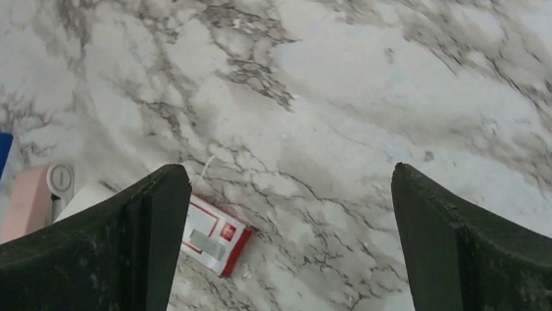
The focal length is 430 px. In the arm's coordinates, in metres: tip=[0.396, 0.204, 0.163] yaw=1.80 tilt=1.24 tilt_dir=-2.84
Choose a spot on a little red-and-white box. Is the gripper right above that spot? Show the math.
Little red-and-white box: at (216, 233)
Going straight down, the gripper lands at: (342, 221)
Gap right in the image ~ -0.084 m
Gap up in the image ~ -0.007 m
Image right, in the arm's axes = (cos(yaw), sin(yaw)) = (cos(1.80), sin(1.80)) = (-0.227, 0.974)
Image up, in the arm's axes = (-sin(yaw), cos(yaw)) = (-0.974, -0.227)
Move = gap right * image right + gap up * image up = -0.084 * (-0.227, 0.974) + (-0.007) * (-0.974, -0.227) = (0.026, -0.080) m
Goal = tip + move = (0.396, 0.204) + (0.026, -0.080) = (0.422, 0.124) m
Length of the move = sqrt(0.026**2 + (-0.080)**2) = 0.084 m
Lined up (within 0.02 m)? 0.084 >= 0.02, so no
